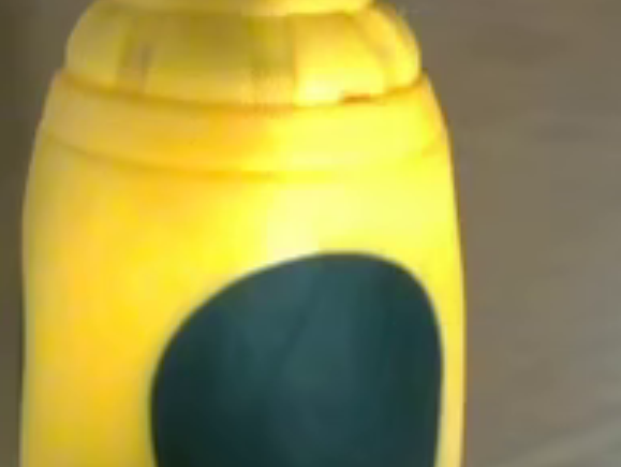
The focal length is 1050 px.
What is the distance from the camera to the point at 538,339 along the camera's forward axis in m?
0.167

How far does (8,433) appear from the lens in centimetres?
18.0

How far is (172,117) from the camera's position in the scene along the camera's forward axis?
0.072 meters

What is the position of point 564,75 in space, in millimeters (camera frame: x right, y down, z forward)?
(38, -23, 165)

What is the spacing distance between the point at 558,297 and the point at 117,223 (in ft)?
0.355

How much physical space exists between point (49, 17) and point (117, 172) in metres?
0.111

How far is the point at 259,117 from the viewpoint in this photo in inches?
2.83

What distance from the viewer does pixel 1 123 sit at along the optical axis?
177mm

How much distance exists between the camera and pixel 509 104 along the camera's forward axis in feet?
0.545

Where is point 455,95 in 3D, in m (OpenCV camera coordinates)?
(0.022, -0.021, 0.167)

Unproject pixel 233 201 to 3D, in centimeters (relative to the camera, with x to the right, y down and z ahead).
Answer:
(-0.5, -0.2, 7.1)

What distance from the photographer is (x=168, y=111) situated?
72mm

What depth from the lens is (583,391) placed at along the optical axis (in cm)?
16.7

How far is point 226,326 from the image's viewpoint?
0.231 ft
